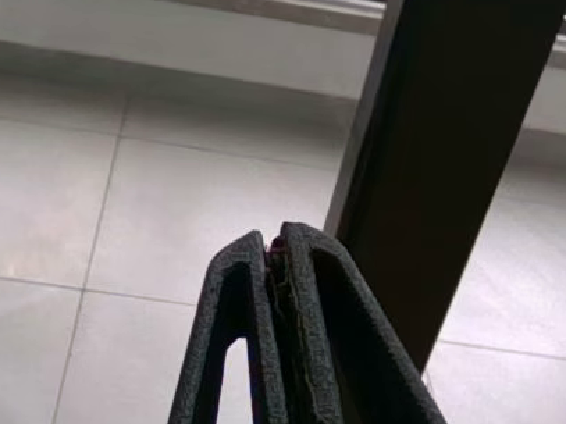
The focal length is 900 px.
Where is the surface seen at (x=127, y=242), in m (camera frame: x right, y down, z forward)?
(-0.286, 0.056, 1.591)

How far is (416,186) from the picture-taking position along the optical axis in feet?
2.090

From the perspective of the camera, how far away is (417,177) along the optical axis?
63.3 centimetres

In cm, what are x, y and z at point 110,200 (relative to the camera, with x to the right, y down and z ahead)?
(-33.3, -2.0, 168.1)

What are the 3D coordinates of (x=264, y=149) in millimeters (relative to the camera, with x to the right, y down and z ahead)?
(-48, -133, 1965)

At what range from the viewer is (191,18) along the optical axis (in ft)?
6.947

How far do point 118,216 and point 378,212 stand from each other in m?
1.072

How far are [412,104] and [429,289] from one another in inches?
5.85

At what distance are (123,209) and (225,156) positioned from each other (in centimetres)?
31.2

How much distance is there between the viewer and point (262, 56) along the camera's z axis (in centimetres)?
218.2

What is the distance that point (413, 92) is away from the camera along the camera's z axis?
0.600 meters

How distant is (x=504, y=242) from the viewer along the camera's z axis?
189.9cm

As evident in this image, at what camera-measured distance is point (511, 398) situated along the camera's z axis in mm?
1524

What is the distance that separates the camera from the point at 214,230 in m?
1.678

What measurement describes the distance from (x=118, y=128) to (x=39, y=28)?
0.403 m

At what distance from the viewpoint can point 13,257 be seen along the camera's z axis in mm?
1485

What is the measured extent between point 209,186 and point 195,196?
4.9cm
